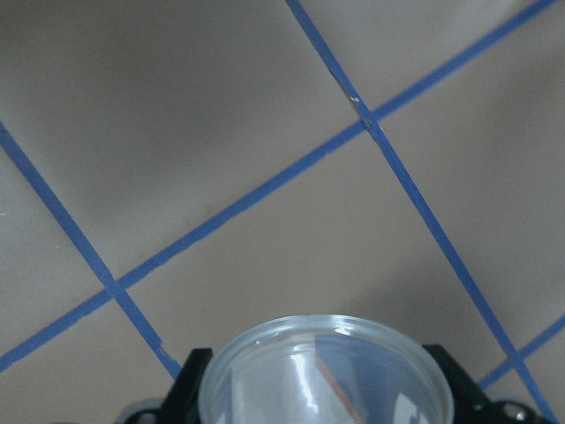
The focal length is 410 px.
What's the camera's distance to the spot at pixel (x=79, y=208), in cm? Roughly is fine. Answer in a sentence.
The z-distance from the camera to the spot at pixel (x=79, y=208) is 31 cm.
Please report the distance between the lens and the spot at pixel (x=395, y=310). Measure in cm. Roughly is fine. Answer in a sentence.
From where the picture was taken, the spot at pixel (x=395, y=310) is about 34 cm away.
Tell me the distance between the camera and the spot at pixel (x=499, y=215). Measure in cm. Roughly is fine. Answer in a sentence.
By my estimate, the spot at pixel (x=499, y=215) is 35 cm from the camera.
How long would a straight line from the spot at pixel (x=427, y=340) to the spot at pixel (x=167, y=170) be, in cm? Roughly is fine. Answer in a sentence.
The distance from the spot at pixel (x=427, y=340) to the spot at pixel (x=167, y=170) is 26 cm.
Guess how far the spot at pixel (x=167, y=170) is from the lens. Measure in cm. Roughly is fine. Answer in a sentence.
Along the camera's viewing axis, the spot at pixel (x=167, y=170) is 31 cm out.
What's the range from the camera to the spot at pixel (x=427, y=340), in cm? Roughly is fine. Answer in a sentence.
The spot at pixel (x=427, y=340) appears at a camera distance of 35 cm.
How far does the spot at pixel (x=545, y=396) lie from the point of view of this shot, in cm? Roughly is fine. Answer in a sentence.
By my estimate, the spot at pixel (x=545, y=396) is 37 cm from the camera.
